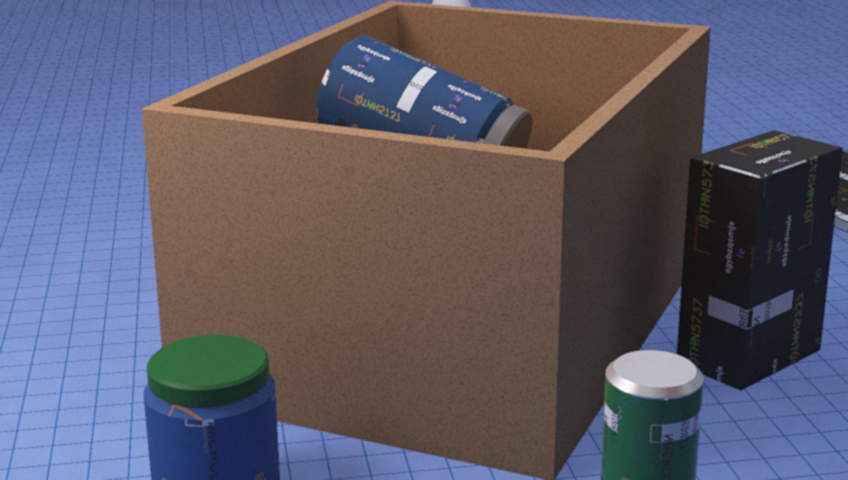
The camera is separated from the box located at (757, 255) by 96.5 centimetres.
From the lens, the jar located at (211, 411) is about 80.3 centimetres away.
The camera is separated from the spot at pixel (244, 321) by 94.4 centimetres.
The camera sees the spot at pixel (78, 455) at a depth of 92.0 centimetres.
